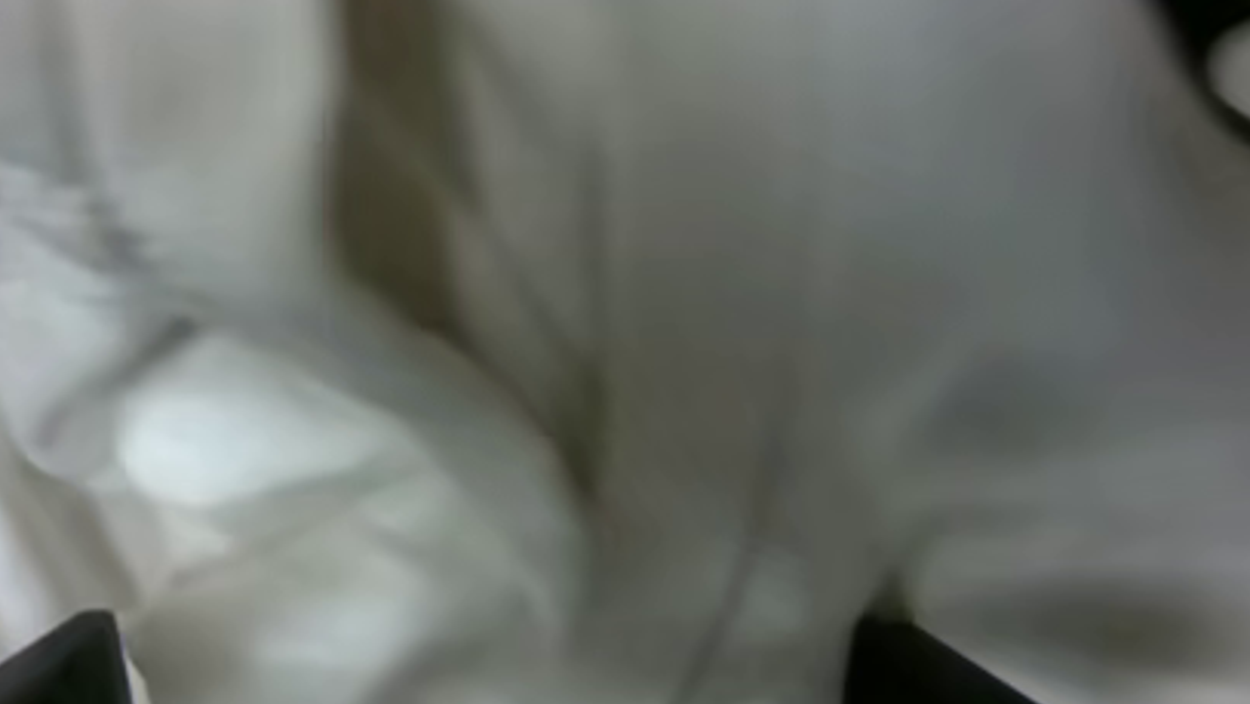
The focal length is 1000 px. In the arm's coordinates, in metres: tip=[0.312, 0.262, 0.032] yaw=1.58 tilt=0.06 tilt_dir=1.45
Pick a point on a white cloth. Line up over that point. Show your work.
White cloth: at (551, 302)
Where the gripper would land: (500, 554)
Offset right in the picture ≈ 0.006 m
Offset up in the picture ≈ 0.028 m
Picture right, in the arm's axes = (cos(yaw), sin(yaw)) = (cos(1.58), sin(1.58)) = (-0.009, 1.000)
Picture up, in the arm's axes = (-sin(yaw), cos(yaw)) = (-1.000, -0.009)
Move = offset right × picture right + offset up × picture up = 0.006 × (-0.009, 1.000) + 0.028 × (-1.000, -0.009) = (-0.028, 0.006) m
Target = tip + move = (0.312, 0.262) + (-0.028, 0.006) = (0.284, 0.268) m
Distance to move = √((-0.028)² + 0.006²) = 0.029 m
Lined up before moving (within 0.02 m)? 0.029 ≥ 0.02, so no
